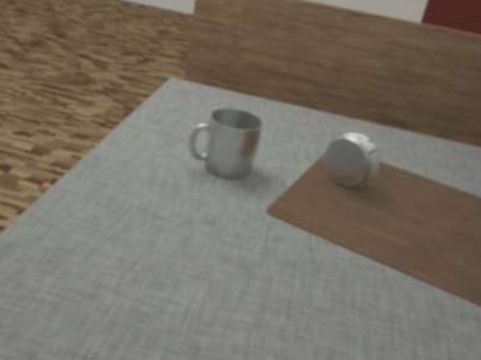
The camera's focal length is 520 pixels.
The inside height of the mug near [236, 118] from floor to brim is 79 mm.
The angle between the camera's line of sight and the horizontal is 28°.
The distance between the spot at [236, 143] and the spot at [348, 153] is 180 mm.
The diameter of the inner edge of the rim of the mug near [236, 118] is 78 mm.
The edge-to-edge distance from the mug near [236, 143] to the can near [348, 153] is 114 mm.
